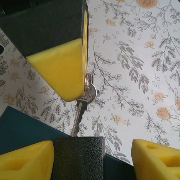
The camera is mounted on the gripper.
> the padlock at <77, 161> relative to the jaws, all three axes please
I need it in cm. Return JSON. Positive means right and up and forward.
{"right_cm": -0.9, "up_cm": -0.2, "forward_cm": -0.9}
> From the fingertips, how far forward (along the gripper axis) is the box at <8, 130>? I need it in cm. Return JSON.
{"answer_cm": 1.8}
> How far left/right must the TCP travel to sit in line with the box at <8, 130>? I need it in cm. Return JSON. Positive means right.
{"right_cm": -6.3}
